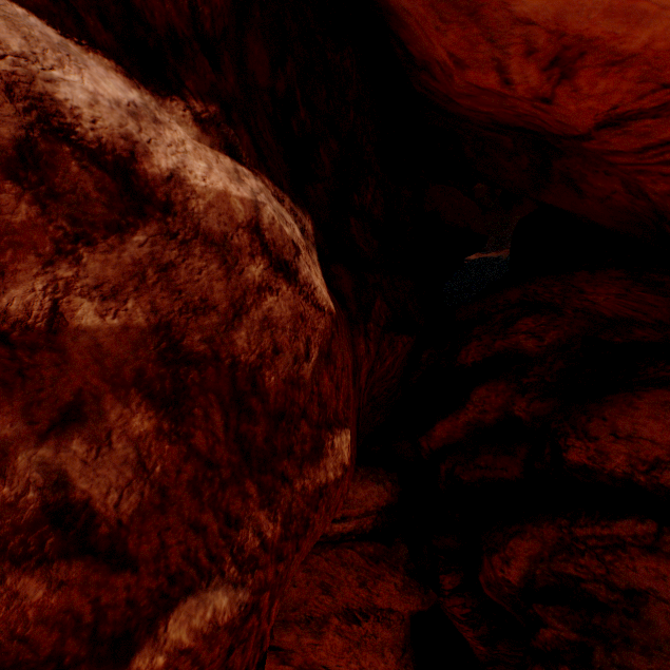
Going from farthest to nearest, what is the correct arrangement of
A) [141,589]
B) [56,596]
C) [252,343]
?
[252,343]
[141,589]
[56,596]

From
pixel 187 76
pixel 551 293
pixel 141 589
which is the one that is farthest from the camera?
pixel 551 293

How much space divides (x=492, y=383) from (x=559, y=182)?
13.4ft

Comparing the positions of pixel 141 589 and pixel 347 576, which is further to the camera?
pixel 347 576

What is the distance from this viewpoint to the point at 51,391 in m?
1.86

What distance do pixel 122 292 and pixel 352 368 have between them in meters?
3.50

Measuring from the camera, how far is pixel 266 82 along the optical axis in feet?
14.9

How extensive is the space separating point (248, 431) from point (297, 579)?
7.40 meters

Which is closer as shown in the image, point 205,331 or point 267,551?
point 205,331

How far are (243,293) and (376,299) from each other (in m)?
3.47

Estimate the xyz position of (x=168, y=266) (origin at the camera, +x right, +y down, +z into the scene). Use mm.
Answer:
(-1252, -513, 2528)

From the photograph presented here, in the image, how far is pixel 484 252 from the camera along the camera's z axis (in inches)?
840

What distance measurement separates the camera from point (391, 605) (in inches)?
335

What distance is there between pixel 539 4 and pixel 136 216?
396 cm

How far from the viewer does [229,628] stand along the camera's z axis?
2.79 m

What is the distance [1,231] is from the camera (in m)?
1.73

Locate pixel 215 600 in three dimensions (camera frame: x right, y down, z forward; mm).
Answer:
(-955, 2125, 2698)

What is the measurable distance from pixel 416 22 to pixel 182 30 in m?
2.89

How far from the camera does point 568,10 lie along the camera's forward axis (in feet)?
9.71

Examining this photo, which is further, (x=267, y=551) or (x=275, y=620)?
(x=275, y=620)

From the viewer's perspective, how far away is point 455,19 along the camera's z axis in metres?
3.70

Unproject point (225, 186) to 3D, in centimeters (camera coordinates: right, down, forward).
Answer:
(-103, -140, 317)

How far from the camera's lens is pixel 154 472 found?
7.53ft
